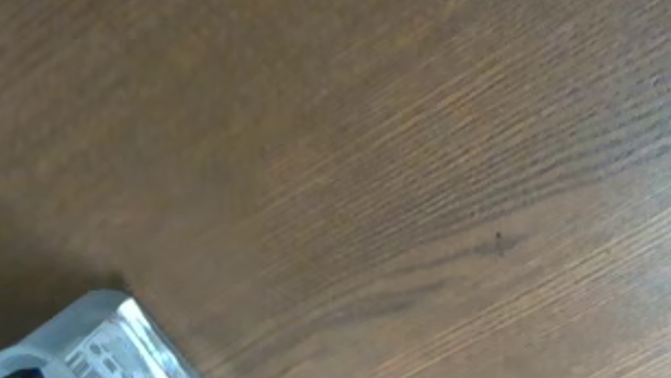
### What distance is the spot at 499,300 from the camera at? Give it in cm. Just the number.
29.9

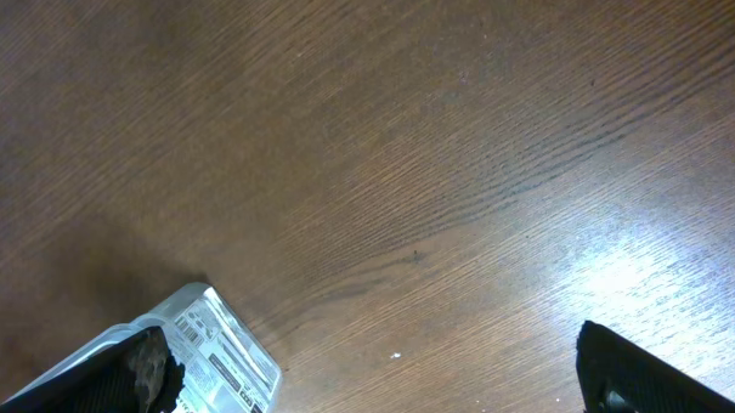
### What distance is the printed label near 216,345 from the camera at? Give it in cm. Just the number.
26.8

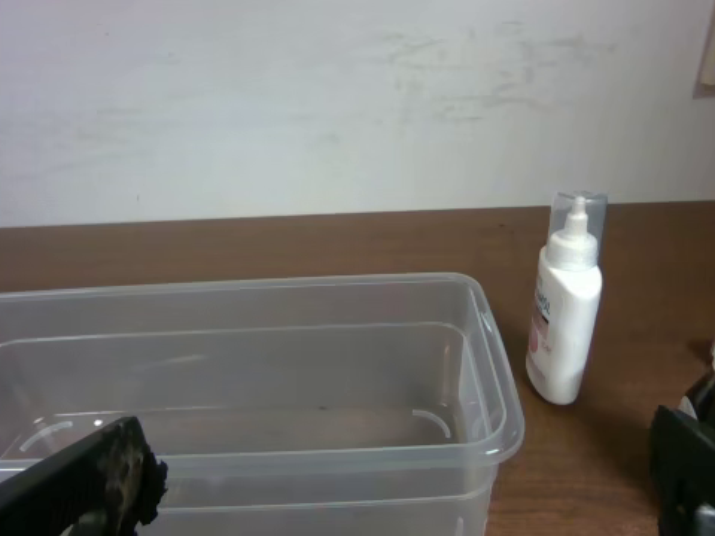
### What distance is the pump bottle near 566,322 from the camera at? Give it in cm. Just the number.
28.5

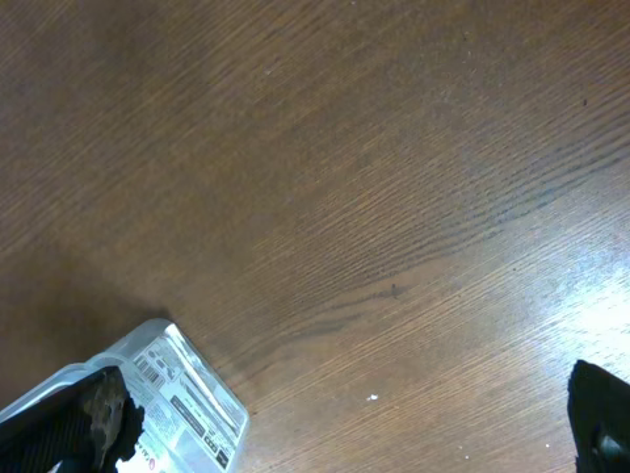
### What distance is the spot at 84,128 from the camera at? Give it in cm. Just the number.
29.6

